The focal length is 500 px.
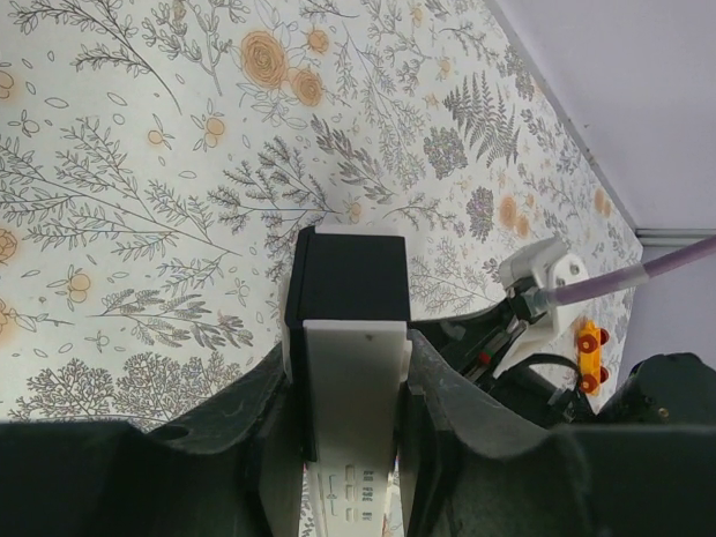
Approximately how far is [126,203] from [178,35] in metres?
0.11

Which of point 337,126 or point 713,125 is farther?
point 713,125

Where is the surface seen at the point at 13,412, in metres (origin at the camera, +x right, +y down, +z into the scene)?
(-0.182, 0.077, 0.262)

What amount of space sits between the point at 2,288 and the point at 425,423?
26.2cm

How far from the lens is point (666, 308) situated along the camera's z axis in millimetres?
928

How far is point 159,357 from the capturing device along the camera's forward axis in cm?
31.6

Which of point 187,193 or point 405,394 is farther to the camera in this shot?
point 187,193

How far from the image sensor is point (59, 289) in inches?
10.82

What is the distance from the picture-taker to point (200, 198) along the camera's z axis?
0.33m

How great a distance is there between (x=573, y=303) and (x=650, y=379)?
0.05m

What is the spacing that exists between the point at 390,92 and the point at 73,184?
27.8 cm

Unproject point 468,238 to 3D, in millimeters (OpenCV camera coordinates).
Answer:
(122, -33, 546)

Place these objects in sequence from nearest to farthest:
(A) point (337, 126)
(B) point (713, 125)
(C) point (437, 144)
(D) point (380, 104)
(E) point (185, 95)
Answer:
(E) point (185, 95) → (A) point (337, 126) → (D) point (380, 104) → (C) point (437, 144) → (B) point (713, 125)

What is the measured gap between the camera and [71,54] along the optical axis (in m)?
0.27

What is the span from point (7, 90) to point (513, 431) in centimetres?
29.5

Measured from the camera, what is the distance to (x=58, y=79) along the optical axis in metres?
0.27

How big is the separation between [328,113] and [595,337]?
1.873 ft

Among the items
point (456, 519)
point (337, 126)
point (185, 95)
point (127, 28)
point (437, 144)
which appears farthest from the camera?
point (437, 144)

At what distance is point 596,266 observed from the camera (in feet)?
2.65

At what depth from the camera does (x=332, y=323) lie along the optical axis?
0.09 metres

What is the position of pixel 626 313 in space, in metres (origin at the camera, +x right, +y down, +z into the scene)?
(0.510, 0.085, 0.927)

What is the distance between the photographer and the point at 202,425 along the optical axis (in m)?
0.07
